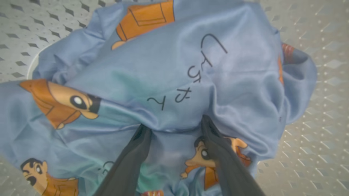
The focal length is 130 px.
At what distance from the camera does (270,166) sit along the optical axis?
15.6 centimetres

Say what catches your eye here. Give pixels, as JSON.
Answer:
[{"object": "basket", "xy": [322, 82]}, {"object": "clothes", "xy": [168, 70]}]
